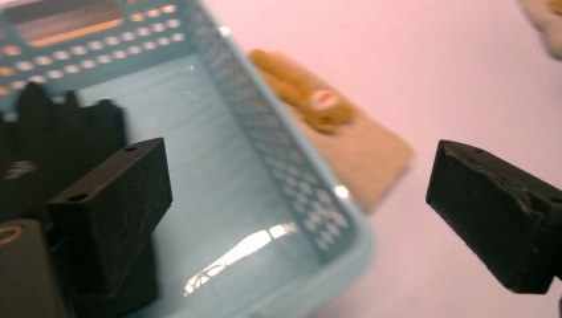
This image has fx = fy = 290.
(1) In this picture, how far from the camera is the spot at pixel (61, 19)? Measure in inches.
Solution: 10.1
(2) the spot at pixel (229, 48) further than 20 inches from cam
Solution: No.
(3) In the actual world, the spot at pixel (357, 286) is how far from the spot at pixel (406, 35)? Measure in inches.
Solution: 12.0
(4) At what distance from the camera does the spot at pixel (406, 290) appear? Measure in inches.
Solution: 7.9
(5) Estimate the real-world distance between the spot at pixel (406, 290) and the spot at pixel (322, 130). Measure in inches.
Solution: 5.3
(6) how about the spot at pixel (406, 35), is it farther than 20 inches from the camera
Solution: No.
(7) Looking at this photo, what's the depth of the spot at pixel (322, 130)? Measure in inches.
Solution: 9.6
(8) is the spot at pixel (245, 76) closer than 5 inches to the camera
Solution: No.
